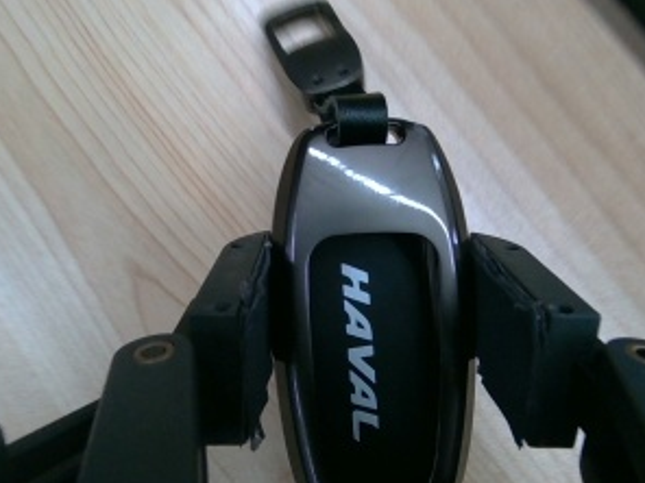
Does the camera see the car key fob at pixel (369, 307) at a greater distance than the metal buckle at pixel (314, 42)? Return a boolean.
False
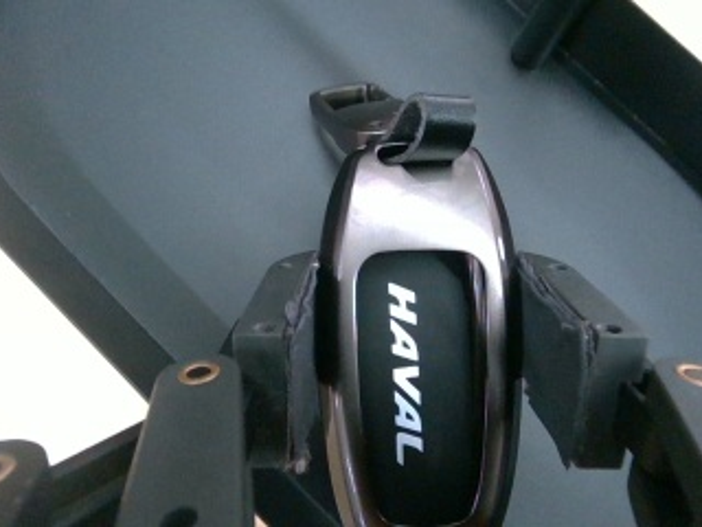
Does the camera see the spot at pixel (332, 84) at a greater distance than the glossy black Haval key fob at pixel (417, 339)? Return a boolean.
True
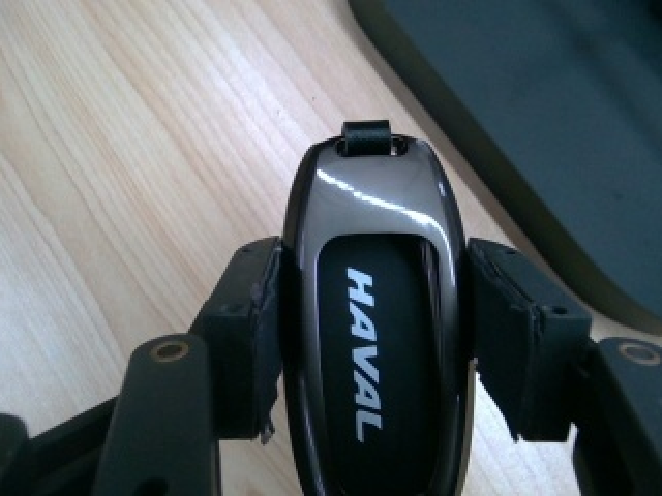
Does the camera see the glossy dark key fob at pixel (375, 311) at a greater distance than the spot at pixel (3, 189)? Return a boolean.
False
